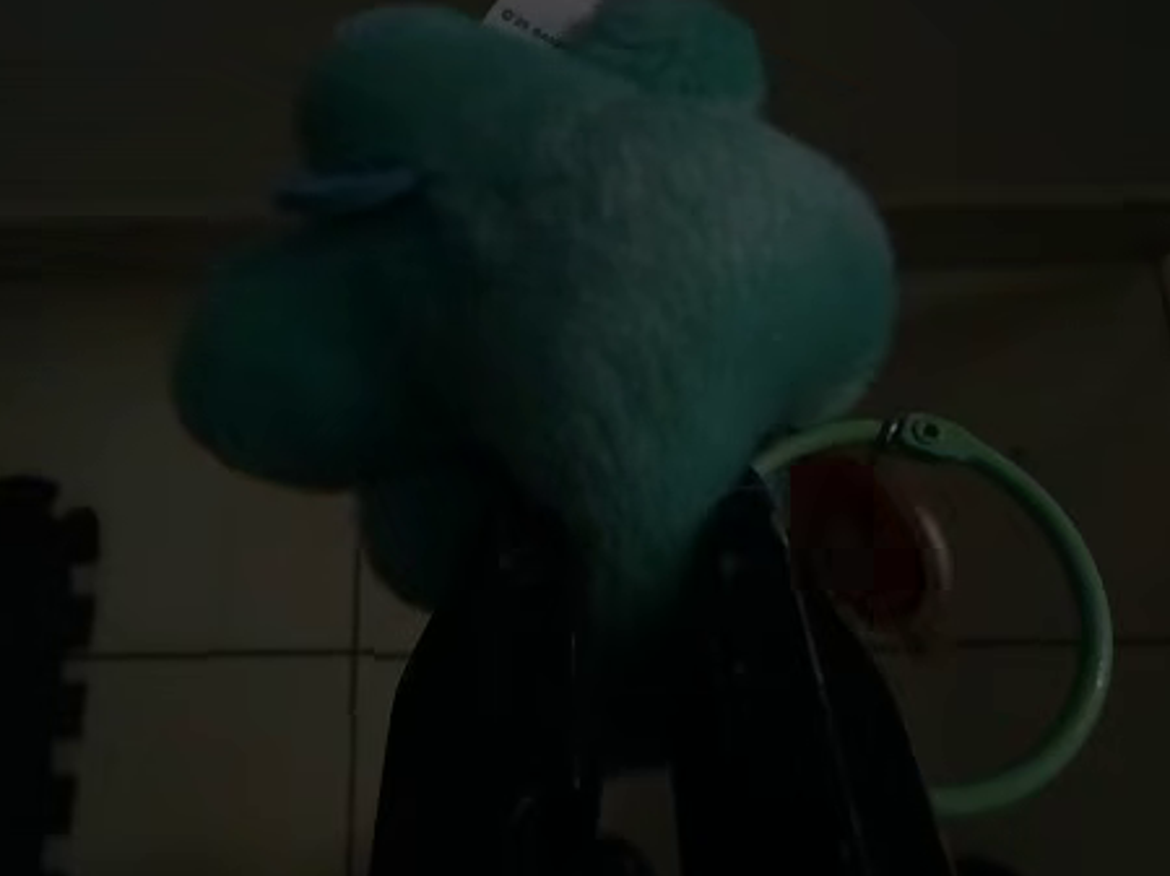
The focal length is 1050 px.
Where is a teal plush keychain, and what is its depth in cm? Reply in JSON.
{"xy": [555, 269], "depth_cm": 8.8}
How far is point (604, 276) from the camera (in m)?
0.086
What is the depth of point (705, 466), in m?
0.085
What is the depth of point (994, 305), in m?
0.781
